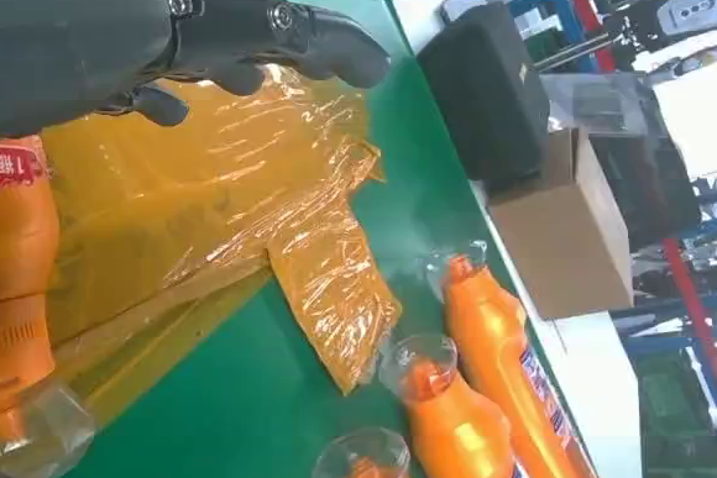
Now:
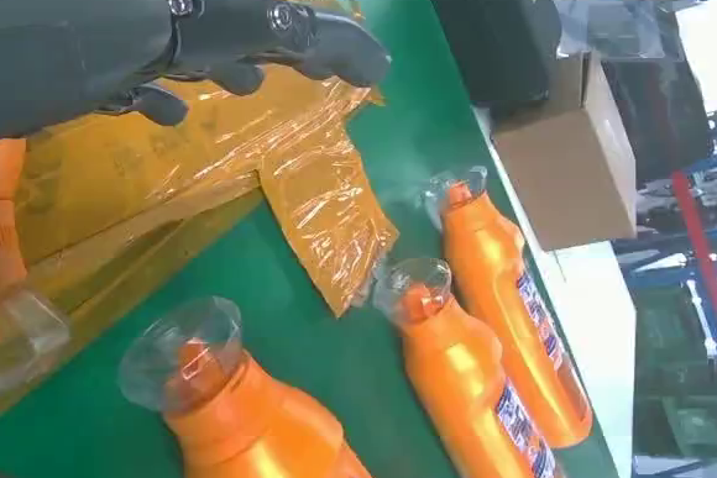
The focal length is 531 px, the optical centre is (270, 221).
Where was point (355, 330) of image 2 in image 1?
[362, 408]
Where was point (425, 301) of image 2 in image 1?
[432, 379]
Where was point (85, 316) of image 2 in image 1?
[103, 398]
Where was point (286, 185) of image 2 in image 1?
[294, 263]
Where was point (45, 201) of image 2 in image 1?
[66, 285]
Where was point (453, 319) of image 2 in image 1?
[460, 396]
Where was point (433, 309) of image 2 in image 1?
[440, 386]
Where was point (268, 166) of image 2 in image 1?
[277, 244]
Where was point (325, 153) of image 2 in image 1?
[331, 230]
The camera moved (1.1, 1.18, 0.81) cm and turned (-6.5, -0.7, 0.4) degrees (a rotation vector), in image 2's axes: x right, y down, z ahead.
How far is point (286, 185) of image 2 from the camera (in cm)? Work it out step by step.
Match in image 1: (294, 263)
Lens distortion: small
With the camera's turn undone = (294, 263) rotated by (6.5, 0.7, -0.4) degrees = (301, 202)
Parallax in y = 202 − 185 = 17 px
Pixels from centre = 202 − 221 = -19 px
Depth = (focal length × move down − pixels from centre × move ahead) / parallax = (531 × 1.18 − (-19) × 0.81) / 17 = (626.58 − (-15.39)) / 17 = 641.97 / 17 = 37.8 cm
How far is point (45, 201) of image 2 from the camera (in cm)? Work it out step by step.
Match in image 1: (66, 285)
Lens distortion: small
With the camera's turn undone = (66, 285) rotated by (6.5, 0.7, -0.4) degrees = (75, 226)
Parallax in x = 75 − 45 = 30 px
Pixels from centre = 75 − 270 = -195 px
Depth = (focal length × move right − pixels from centre × move ahead) / parallax = (531 × 1.1 − (-195) × 0.81) / 30 = (584.1 − (-157.95)) / 30 = 742.05 / 30 = 24.7 cm
